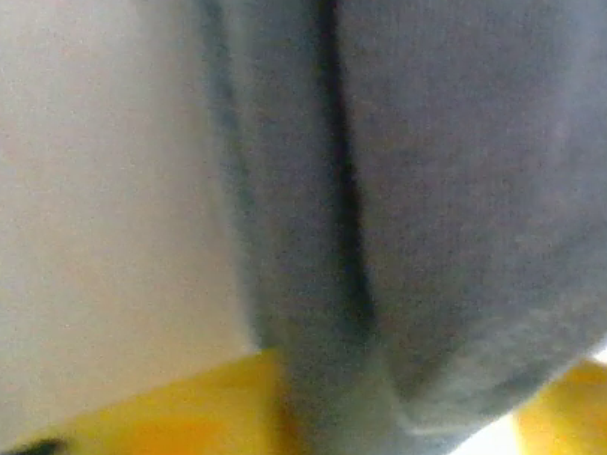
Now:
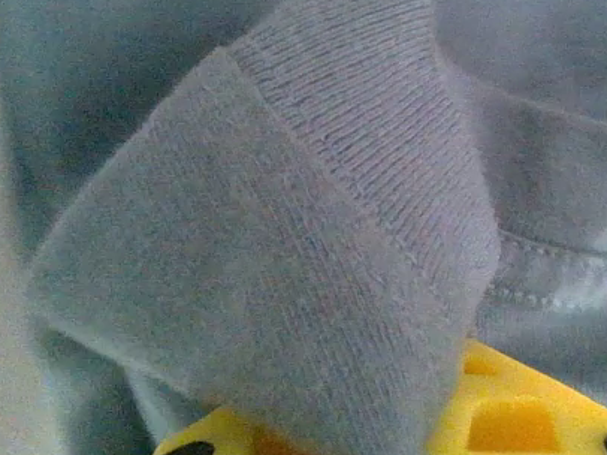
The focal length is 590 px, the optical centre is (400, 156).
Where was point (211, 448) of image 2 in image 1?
on the gripper
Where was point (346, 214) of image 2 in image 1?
moved
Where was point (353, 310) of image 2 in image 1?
moved
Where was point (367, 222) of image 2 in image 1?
moved
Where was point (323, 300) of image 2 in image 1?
moved
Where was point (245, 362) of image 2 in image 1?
moved
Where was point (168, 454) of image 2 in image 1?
on the gripper
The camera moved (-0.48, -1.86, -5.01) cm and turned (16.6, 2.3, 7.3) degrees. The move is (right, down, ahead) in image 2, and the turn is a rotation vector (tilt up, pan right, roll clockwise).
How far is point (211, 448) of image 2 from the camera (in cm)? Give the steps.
Match in image 1: it moves with the camera, so can't triangulate
Estimated depth ≈ 6.2 cm
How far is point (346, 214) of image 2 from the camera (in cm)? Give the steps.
Match in image 1: it moved, so can't triangulate
Estimated depth ≈ 6.4 cm
